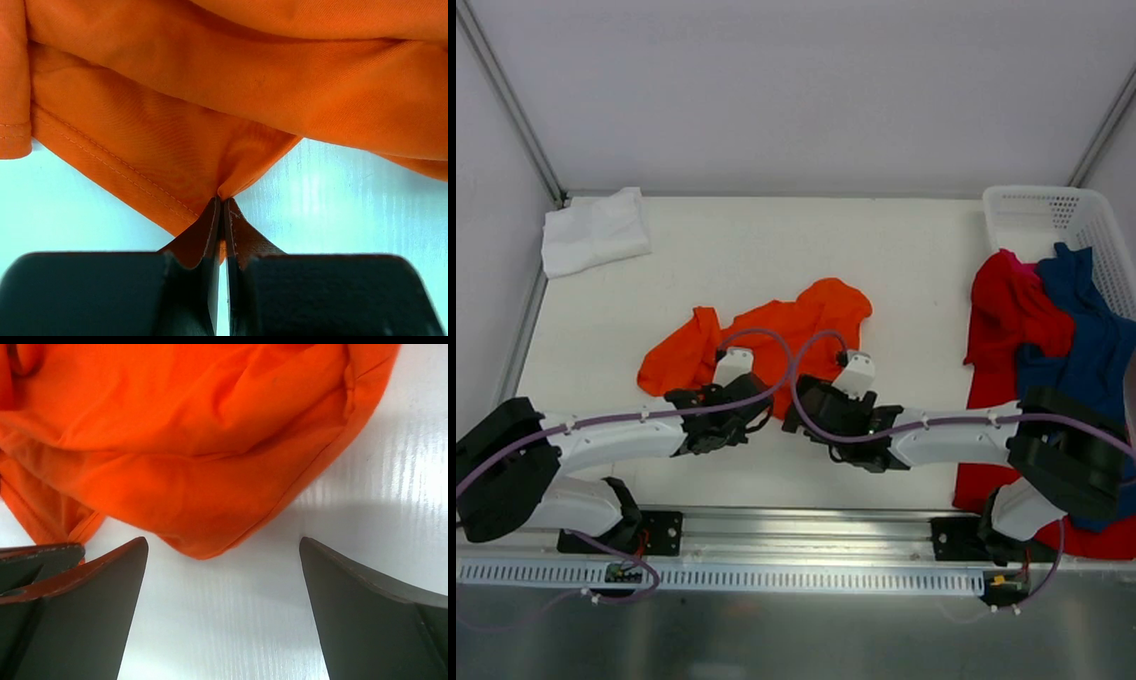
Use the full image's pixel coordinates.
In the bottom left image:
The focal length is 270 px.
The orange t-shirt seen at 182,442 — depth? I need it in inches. roughly 5.8 in
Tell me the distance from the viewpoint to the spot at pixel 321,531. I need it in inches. roughly 6.0 in
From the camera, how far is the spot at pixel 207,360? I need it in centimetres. roughly 15.8 cm
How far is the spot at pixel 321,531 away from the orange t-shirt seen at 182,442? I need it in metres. roughly 0.091 m
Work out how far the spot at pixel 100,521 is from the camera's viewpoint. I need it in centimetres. roughly 21.1 cm
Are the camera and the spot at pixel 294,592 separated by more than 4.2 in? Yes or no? yes
